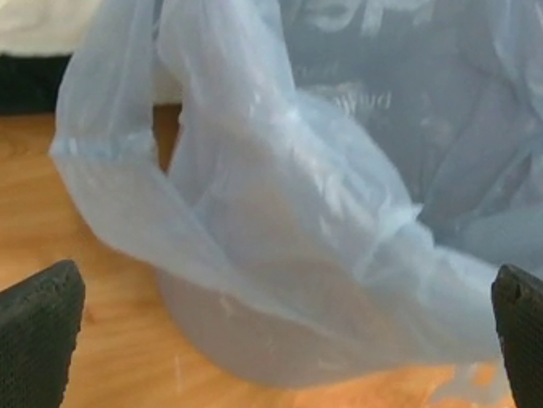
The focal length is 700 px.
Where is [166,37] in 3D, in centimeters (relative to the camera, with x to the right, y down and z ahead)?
(-3.8, -6.1, 25.3)

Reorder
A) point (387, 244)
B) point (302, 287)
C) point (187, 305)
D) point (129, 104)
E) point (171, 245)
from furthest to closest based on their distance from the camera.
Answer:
point (187, 305) → point (129, 104) → point (171, 245) → point (302, 287) → point (387, 244)

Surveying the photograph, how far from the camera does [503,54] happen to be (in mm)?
383

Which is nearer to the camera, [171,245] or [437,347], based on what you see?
[437,347]

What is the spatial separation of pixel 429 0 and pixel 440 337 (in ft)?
0.748

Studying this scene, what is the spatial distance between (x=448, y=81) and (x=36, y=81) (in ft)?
0.800

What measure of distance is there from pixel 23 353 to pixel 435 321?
0.428 ft

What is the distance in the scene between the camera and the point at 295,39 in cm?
40.8

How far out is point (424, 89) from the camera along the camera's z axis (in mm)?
438

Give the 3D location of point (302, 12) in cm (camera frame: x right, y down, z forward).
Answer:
(1.7, -10.8, 38.8)

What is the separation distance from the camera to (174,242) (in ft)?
0.980

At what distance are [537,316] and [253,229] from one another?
0.478 ft

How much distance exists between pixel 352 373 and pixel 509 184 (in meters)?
0.143

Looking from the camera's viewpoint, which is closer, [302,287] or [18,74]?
[302,287]

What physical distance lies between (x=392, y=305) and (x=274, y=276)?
0.201ft

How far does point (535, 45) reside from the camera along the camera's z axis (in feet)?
1.204

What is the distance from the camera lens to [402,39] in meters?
0.405

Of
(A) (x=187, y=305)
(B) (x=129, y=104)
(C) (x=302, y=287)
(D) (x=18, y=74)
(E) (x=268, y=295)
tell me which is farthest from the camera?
(A) (x=187, y=305)

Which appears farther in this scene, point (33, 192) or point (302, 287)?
point (33, 192)

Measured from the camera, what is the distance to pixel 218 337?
42.8cm

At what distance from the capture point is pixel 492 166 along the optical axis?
42.1 cm

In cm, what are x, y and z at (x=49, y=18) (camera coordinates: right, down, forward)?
(-11.8, -9.9, 36.8)

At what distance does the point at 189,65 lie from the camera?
9.57 inches
